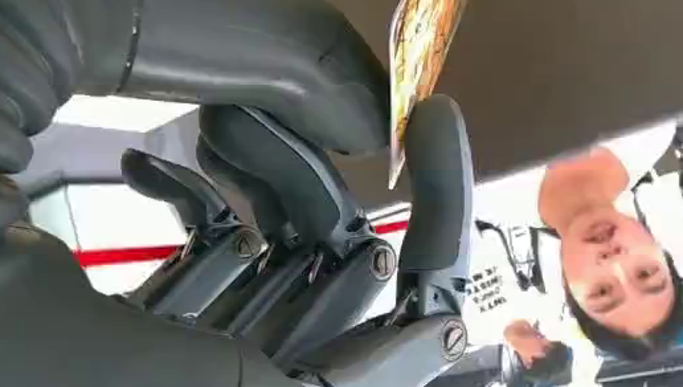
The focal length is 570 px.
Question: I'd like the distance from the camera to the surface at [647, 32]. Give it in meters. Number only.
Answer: 0.240

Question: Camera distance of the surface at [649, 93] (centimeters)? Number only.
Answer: 23.2

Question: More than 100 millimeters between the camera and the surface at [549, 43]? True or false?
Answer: true

